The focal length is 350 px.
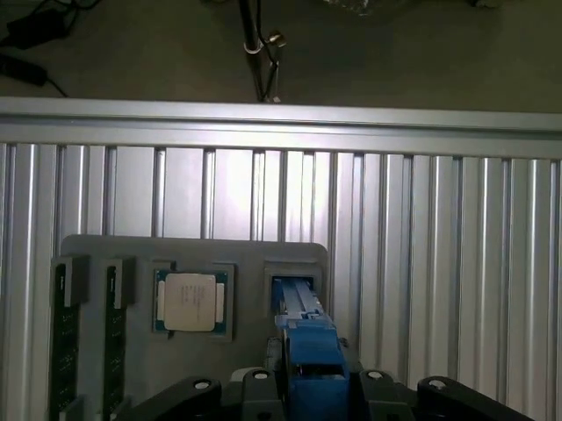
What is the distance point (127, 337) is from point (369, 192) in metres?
0.219

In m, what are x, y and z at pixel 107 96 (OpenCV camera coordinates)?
(-0.562, -0.383, 1.115)

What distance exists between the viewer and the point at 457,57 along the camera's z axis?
113.3 centimetres

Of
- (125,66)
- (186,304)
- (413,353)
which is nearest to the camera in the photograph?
(186,304)

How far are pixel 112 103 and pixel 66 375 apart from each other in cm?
21.0

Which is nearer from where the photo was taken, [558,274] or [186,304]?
[186,304]

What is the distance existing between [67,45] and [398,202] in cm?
127.5

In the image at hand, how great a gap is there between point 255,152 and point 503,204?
20.6cm

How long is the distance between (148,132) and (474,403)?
27.0 centimetres

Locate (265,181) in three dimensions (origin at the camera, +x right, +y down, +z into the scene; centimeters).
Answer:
(-1.2, -2.6, 27.7)

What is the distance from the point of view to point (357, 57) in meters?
1.121

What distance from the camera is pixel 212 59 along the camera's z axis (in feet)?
3.687

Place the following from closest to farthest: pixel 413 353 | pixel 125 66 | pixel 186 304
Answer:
1. pixel 186 304
2. pixel 413 353
3. pixel 125 66

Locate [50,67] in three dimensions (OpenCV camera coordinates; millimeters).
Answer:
(-749, -478, 1113)

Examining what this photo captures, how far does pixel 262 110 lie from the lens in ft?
0.907

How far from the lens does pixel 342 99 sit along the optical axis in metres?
1.113

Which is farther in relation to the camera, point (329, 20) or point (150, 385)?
point (329, 20)

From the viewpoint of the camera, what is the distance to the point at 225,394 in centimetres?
9.6

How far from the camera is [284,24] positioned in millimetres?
1121

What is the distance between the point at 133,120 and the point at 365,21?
109.4 cm

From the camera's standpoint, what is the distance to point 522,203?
0.916ft

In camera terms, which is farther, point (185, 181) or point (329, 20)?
point (329, 20)

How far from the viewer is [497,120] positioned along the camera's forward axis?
27.8 centimetres
